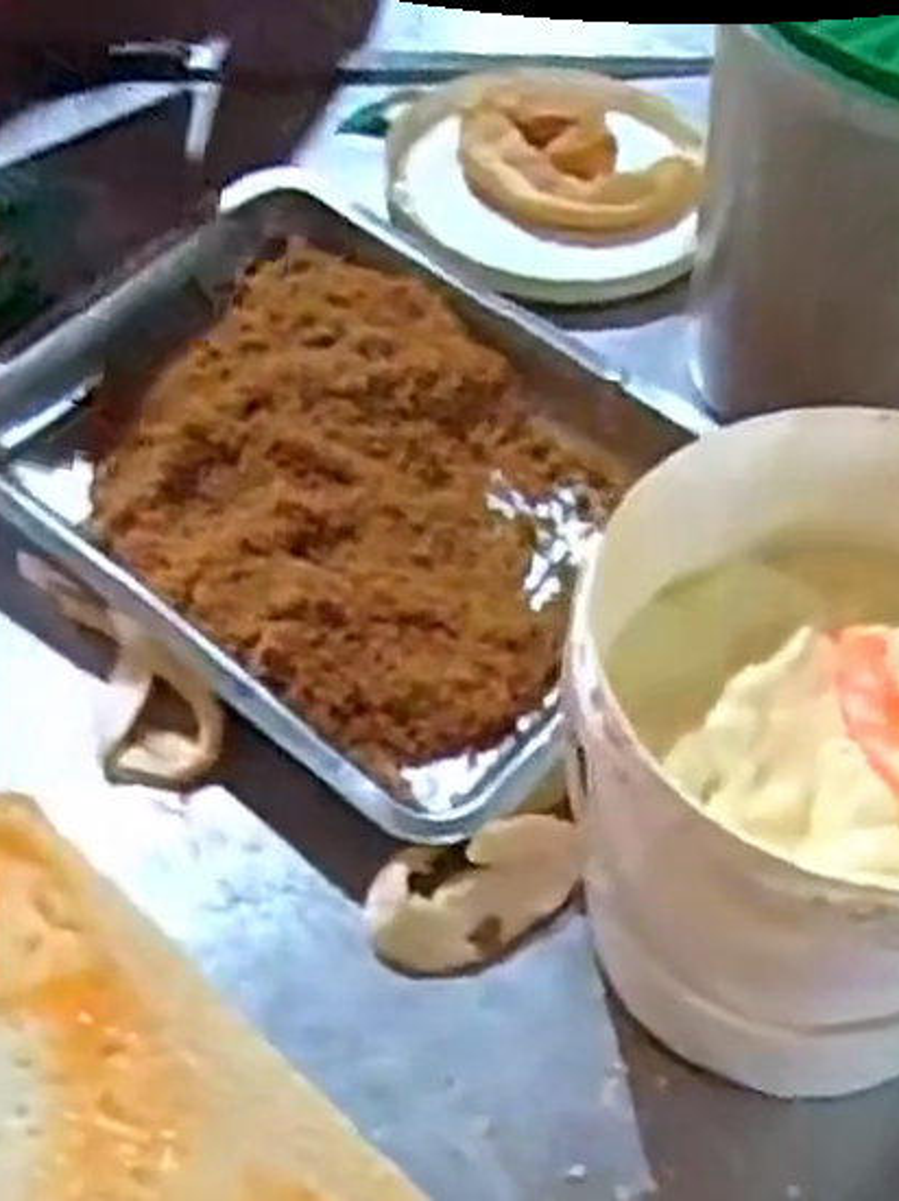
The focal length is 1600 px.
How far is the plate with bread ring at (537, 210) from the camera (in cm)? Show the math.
Edges: (384, 186), (700, 186)
Physical size ≈ 17.9 cm
Size in pixels = 700 - 384 = 316 px
Depth = focal length * physical size / size in pixels = 1600 * 17.9 / 316 = 90.6 cm
